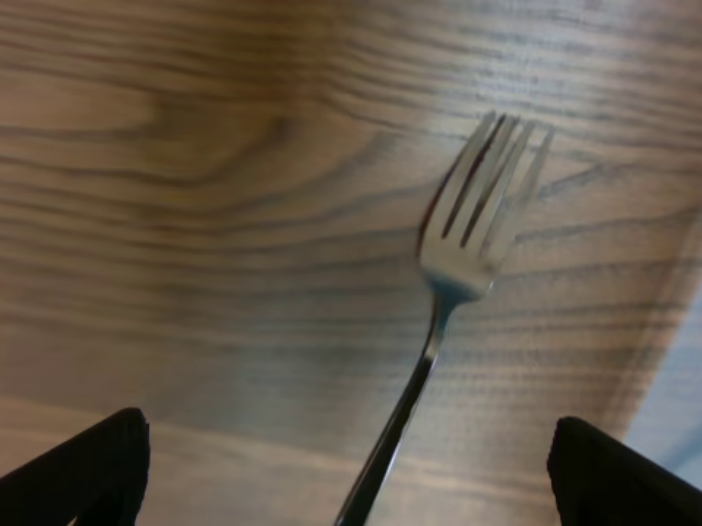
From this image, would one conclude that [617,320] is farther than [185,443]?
No

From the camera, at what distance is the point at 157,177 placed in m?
0.150

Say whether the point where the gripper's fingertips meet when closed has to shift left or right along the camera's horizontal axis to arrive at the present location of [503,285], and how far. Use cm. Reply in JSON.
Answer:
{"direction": "right", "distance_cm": 5.1}

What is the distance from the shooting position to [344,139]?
0.468 ft

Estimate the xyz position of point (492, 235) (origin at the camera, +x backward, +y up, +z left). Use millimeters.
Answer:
(-151, 9, -45)

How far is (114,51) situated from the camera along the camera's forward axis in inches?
5.40

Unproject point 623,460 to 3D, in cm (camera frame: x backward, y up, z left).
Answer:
(-7.2, -3.1, -4.2)

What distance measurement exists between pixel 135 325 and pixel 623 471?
0.510ft

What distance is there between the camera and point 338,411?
17.9 centimetres

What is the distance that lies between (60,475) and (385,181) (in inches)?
4.32

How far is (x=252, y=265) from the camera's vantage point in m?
0.159

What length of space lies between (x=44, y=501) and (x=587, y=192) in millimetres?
149

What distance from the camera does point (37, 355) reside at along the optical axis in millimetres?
178

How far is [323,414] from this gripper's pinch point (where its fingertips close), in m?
0.089

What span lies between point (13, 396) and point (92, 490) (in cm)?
14.4

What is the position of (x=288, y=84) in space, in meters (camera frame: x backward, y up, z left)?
(-0.138, 0.052, 0.018)

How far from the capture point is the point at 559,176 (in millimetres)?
143

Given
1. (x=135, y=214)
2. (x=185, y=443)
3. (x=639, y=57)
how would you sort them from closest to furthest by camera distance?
(x=639, y=57) → (x=135, y=214) → (x=185, y=443)

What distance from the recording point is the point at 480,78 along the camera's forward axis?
134 mm

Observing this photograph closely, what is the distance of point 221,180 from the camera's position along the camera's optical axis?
149 millimetres

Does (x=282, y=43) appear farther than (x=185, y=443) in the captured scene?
No

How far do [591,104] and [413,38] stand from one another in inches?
2.14

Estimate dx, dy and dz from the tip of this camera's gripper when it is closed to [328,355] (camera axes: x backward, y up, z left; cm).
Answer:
(-7.5, 0.1, 0.8)

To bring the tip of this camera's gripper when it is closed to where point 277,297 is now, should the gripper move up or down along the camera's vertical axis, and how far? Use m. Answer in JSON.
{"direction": "up", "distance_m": 0.022}

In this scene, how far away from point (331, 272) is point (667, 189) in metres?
0.107

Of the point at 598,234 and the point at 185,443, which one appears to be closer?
the point at 598,234

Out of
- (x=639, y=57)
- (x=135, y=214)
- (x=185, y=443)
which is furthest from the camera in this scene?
(x=185, y=443)
